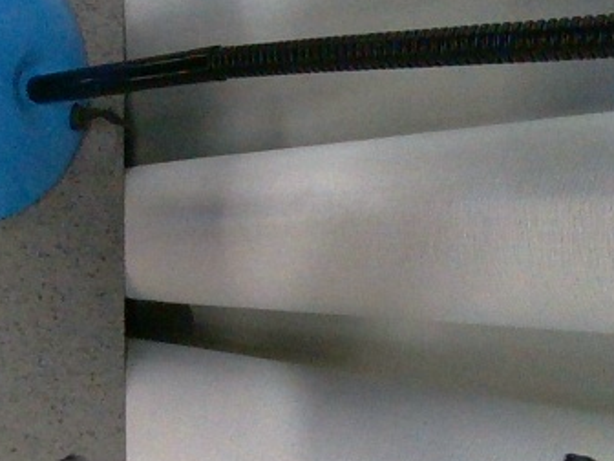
The estimated depth of pixel (492,2) from the camera is 285 millimeters.
The distance of pixel (492,2) from pixel (275,368) is about 180 millimeters.
Straight-line distance, pixel (61,374) to pixel (42,123): 123 millimeters.
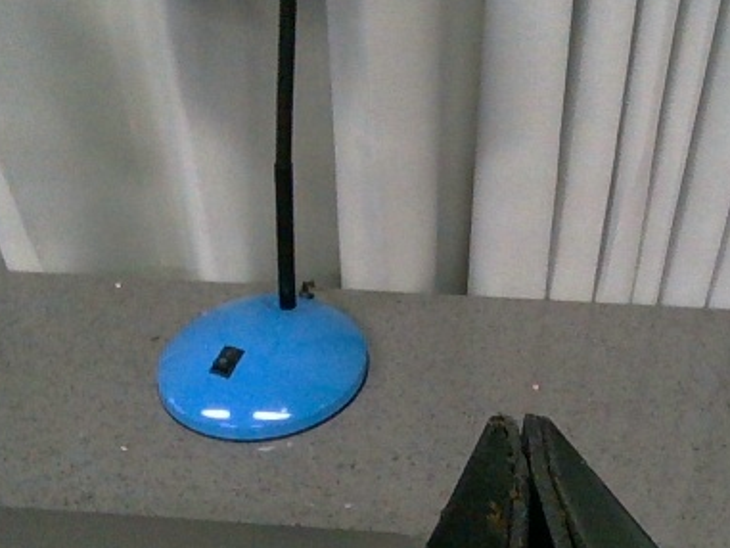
The estimated depth of pixel (18,403) from the camera is 517 millimeters.
The distance of pixel (410,137) from pixel (230,184) is about 144 millimeters.
Straight-line distance, pixel (328,190) to pixel (541,481): 521 millimeters.
